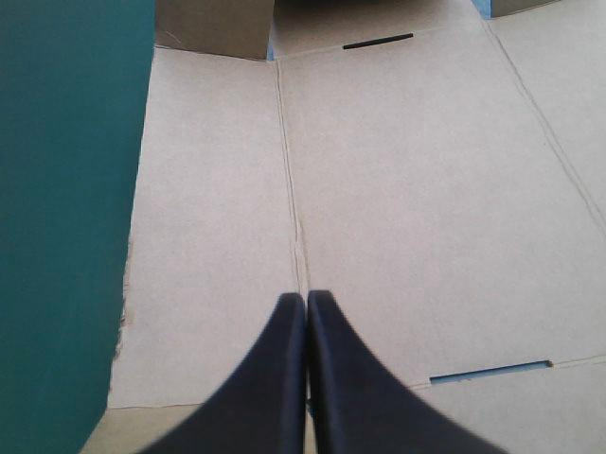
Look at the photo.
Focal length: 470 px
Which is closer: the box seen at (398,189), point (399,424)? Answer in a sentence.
Between the box seen at (398,189) and point (399,424), the one that comes first in depth is point (399,424).
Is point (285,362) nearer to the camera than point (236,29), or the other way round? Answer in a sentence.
Checking point (236,29) against point (285,362), the one with less depth is point (285,362).
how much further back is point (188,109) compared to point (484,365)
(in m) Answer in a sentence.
The depth of point (188,109) exceeds that of point (484,365) by 0.117 m.
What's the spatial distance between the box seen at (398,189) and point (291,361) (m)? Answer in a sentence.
The actual distance between the box seen at (398,189) and point (291,361) is close to 0.223 m.
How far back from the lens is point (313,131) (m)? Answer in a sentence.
The z-distance from the camera to point (313,131) is 0.329 m.
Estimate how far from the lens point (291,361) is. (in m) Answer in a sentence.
The scene depth at point (291,361) is 0.083 m.
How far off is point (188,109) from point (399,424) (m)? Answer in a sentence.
As the crow flies, point (399,424) to point (188,109) is 0.318 m.
